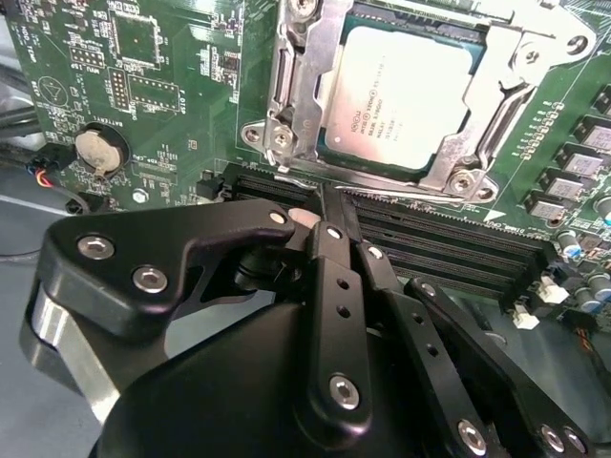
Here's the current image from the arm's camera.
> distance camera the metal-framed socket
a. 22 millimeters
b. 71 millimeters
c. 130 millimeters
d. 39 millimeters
c
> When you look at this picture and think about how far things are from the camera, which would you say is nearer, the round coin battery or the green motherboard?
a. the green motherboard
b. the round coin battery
a
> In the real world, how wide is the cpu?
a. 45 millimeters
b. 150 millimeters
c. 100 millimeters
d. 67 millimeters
a
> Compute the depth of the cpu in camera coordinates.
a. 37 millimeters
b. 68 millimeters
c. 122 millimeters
c
